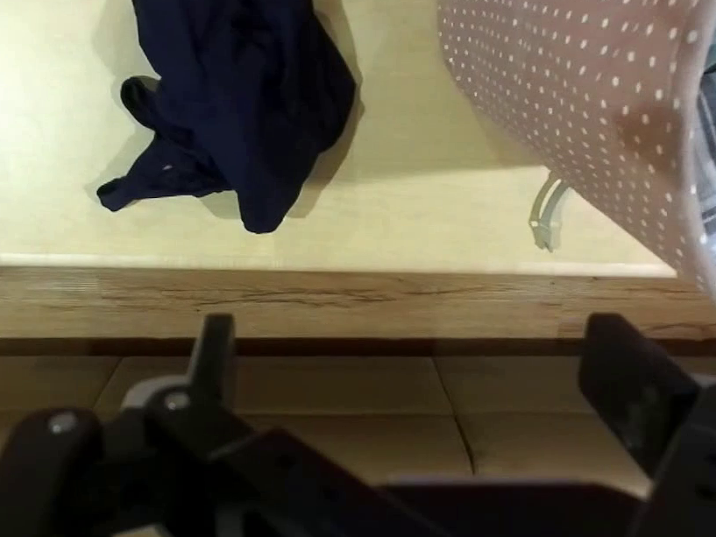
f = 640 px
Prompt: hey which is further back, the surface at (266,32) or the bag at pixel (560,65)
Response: surface at (266,32)

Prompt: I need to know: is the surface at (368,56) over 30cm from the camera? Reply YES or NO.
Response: YES.

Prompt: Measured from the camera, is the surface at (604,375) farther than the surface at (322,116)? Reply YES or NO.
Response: NO.

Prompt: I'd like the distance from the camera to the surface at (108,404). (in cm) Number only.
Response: 107.4

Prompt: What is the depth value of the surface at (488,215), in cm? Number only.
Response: 78.5

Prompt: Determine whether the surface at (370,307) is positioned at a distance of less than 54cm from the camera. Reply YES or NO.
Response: NO.

